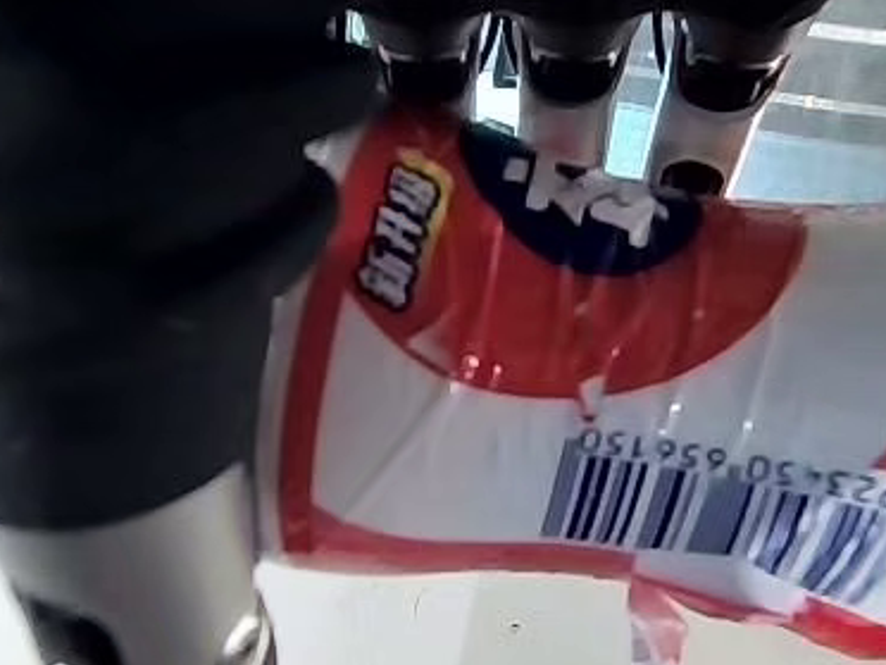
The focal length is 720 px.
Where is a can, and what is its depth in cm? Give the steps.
Position in the image: (780, 413)
Opposite edges: (639, 583), (702, 200)
Size in pixels = √((702 − 639)² + (583 − 200)²) = 388 px
Actual size ≈ 5.2 cm
Depth = focal length × actual size ÷ size in pixels = 720 × 5.2 ÷ 388 = 9.6 cm
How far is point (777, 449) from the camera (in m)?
0.091
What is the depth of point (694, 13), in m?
0.090
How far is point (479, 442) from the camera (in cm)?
8.9
